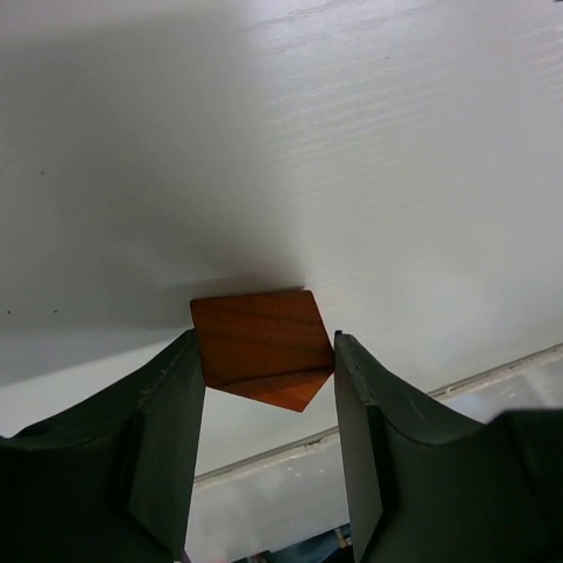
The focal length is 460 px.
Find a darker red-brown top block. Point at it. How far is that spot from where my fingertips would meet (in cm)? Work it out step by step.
Where the fingertips would meet: pixel (269, 339), depth: about 14.9 cm
Darker red-brown top block: pixel (266, 351), depth: about 13.9 cm
Forward = object depth - fingertip depth = 13.9 - 14.9 = -1.0 cm
Right of the fingertips: about 0.0 cm
Down from the fingertips: about 0.2 cm
Distance = sqrt(forward^2 + right^2 + down^2) = sqrt((-1.0)^2 + 0.0^2 + 0.2^2) = 1.0 cm
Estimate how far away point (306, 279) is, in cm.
15.4
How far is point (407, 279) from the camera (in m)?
0.179
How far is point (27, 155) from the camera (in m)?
0.086
